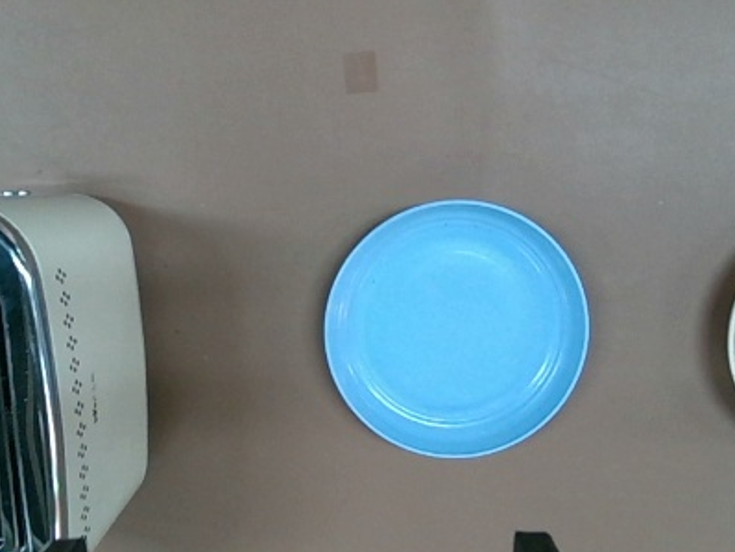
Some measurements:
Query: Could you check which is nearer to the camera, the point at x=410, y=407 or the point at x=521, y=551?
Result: the point at x=521, y=551
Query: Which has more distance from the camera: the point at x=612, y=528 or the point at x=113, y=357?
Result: the point at x=612, y=528
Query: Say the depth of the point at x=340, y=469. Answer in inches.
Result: 23 inches
